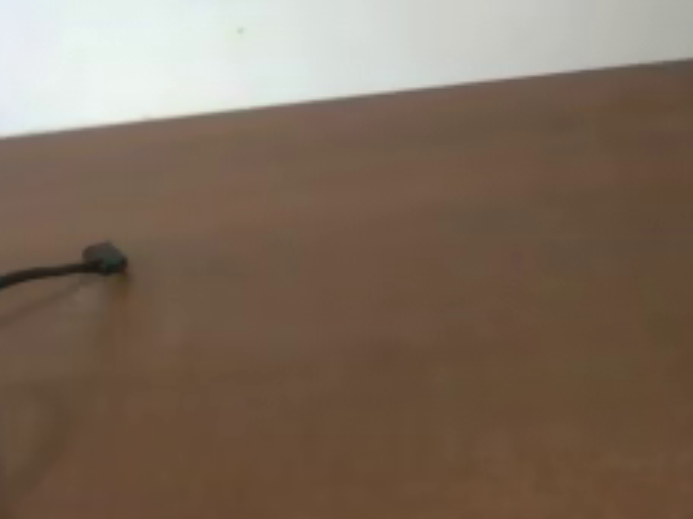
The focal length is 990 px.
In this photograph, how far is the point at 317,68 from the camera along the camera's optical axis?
0.618m

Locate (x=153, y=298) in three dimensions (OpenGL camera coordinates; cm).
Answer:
(-8.7, -1.8, -46.2)

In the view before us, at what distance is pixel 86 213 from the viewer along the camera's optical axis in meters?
0.546

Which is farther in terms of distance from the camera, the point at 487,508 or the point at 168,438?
the point at 168,438

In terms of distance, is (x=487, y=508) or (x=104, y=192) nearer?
(x=487, y=508)

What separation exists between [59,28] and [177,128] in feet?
0.300

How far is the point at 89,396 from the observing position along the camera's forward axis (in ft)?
1.345

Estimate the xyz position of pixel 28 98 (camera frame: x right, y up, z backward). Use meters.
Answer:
(-0.197, 0.102, -0.634)

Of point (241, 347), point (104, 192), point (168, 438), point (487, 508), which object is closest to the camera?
point (487, 508)

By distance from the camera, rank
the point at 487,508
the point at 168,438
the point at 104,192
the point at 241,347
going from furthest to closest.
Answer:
the point at 104,192 > the point at 241,347 > the point at 168,438 > the point at 487,508

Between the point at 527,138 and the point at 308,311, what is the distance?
7.27 inches

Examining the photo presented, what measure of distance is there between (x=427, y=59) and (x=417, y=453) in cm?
32.6

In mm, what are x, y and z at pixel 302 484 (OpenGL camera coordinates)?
(-14, -78, -349)

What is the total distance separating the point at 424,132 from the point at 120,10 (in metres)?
0.198

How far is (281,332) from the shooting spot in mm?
426

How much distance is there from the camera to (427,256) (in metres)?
0.458

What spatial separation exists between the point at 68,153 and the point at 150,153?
5.5 cm

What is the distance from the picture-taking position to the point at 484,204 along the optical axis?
0.491 meters

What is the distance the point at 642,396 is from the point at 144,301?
0.229 m

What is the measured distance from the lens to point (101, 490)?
14.26 inches

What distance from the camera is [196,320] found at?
44.3 centimetres

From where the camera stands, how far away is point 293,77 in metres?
0.622
